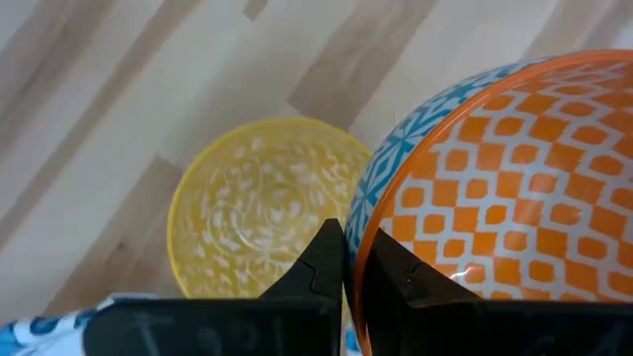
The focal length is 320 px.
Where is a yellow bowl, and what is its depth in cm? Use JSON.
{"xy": [269, 181], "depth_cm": 19.1}
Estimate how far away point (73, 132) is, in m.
0.177
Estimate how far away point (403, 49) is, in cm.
23.7
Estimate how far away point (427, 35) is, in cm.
24.2
